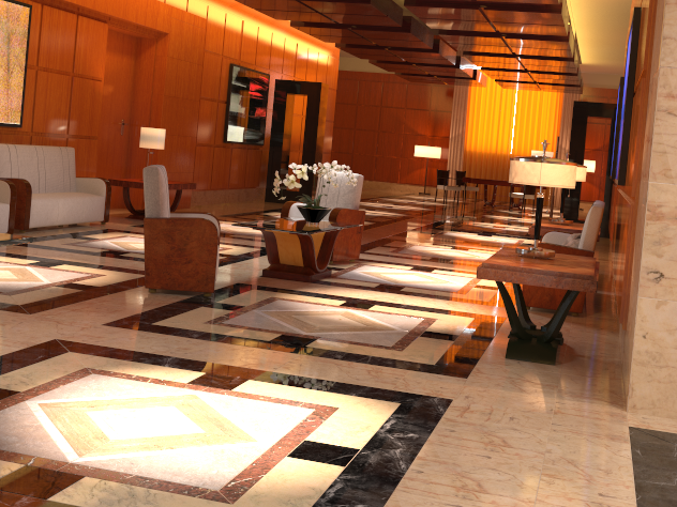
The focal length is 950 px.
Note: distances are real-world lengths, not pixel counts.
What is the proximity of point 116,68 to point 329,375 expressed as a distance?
9.92 meters

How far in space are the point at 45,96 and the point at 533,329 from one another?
753 centimetres

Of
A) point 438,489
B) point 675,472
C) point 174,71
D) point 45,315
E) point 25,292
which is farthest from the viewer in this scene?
point 174,71

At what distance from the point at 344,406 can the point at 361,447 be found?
602 mm

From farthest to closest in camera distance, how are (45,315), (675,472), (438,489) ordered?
(45,315) > (675,472) > (438,489)

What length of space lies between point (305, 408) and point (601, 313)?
442 centimetres

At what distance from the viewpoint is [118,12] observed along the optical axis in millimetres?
12768

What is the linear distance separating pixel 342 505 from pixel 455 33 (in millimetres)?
13205

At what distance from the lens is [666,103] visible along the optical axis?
479 cm

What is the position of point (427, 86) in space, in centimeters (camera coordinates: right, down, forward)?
(284, -531, 2974)

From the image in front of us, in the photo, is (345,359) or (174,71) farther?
(174,71)

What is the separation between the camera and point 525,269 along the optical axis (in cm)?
579

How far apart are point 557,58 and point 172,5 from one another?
300 inches

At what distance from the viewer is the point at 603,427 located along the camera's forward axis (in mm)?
4653

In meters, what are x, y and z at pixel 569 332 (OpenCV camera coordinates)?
(1.74, 0.59, 7.21)

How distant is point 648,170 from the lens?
4.93 metres

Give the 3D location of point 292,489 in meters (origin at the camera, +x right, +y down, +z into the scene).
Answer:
(-0.16, 0.84, 3.50)

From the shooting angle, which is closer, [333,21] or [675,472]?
[675,472]

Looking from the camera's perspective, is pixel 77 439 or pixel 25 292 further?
pixel 25 292

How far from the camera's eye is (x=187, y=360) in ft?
17.3

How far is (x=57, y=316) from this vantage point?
6.17m

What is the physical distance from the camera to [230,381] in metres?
4.92

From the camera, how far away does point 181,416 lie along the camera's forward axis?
13.9 feet
